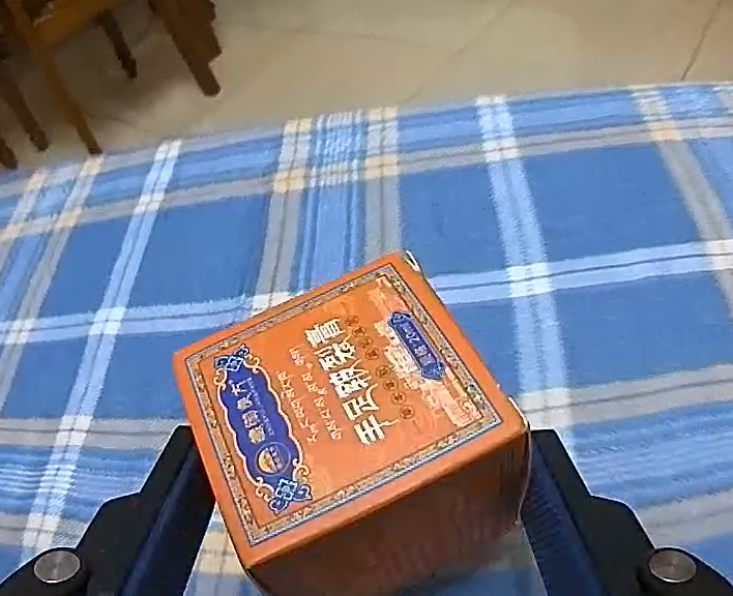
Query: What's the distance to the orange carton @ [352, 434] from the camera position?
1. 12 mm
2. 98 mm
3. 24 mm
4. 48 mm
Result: 2
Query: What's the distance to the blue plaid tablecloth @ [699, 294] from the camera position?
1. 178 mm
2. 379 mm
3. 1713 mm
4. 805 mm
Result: 1
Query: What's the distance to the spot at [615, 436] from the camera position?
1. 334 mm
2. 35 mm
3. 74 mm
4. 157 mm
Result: 4
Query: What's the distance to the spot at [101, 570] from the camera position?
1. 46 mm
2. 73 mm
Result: 2
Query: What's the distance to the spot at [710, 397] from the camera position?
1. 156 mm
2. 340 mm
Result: 1
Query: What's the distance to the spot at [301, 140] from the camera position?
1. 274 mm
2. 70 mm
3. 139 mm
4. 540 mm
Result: 1
